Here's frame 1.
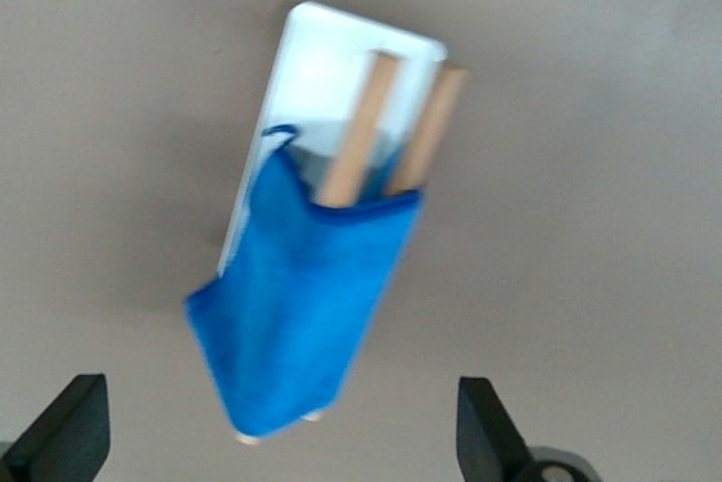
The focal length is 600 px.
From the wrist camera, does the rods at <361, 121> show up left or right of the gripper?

right

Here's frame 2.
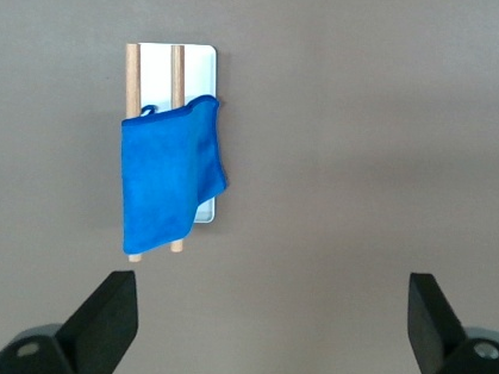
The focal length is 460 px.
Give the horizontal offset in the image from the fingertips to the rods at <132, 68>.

left 16.7 cm

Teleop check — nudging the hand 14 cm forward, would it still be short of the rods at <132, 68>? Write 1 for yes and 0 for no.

1

